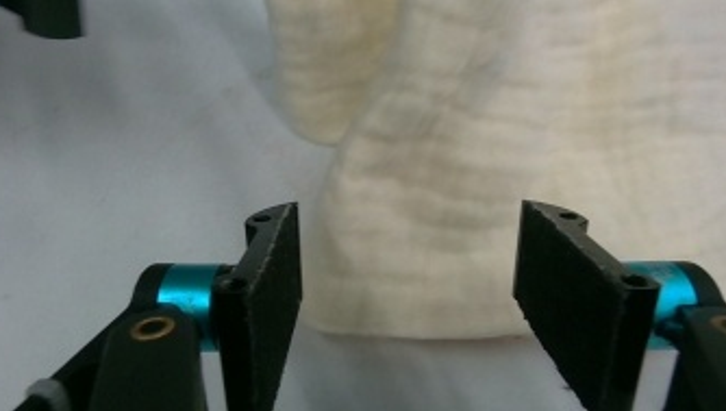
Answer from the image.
Seen from the camera, pixel (703, 16) lies at a depth of 7.1 inches.
The distance from pixel (720, 357) to pixel (703, 16) is 6.8 inches.
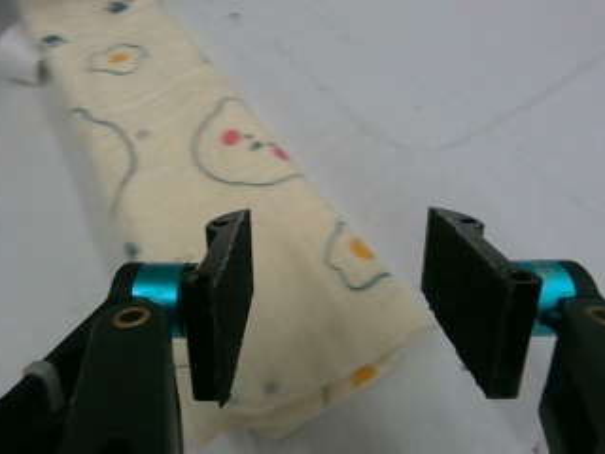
Seen from the camera, pixel (171, 174) lies at a depth of 6.9 inches.
The distance from pixel (520, 193) to pixel (464, 279) is 3.7 inches.
